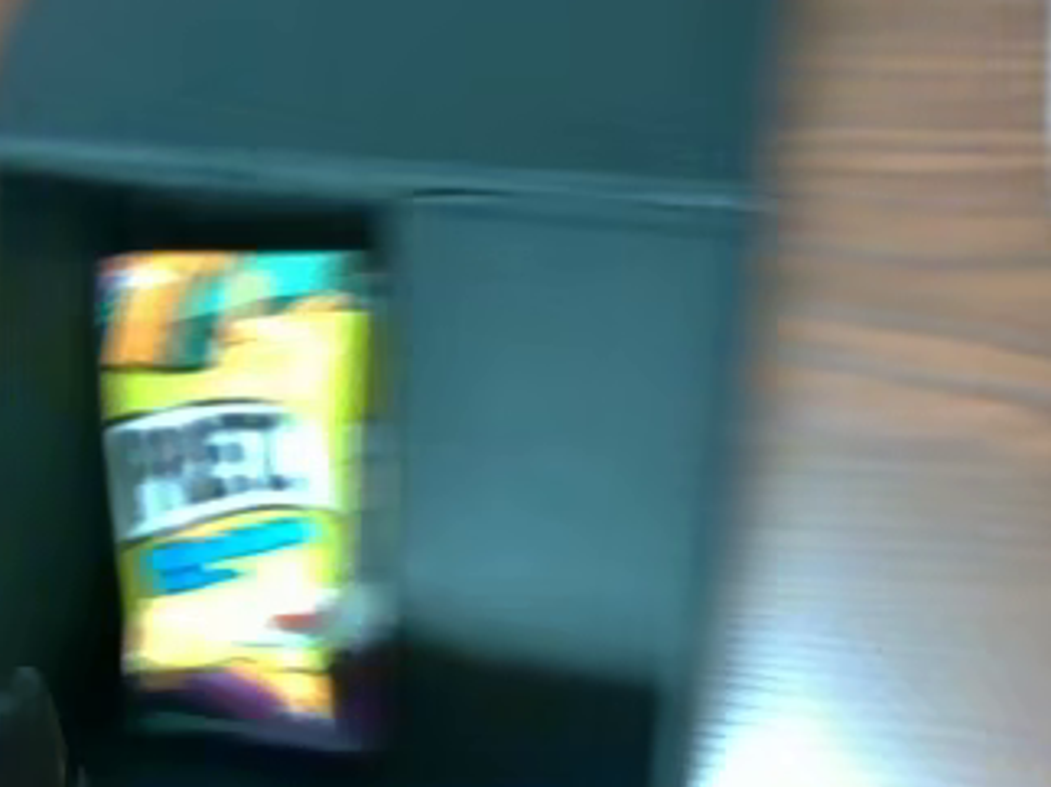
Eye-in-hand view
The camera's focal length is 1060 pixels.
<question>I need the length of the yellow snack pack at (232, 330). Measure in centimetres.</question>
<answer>13.9 centimetres</answer>
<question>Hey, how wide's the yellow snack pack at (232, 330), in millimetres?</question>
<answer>76 millimetres</answer>
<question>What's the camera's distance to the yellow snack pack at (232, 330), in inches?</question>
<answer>12.1 inches</answer>
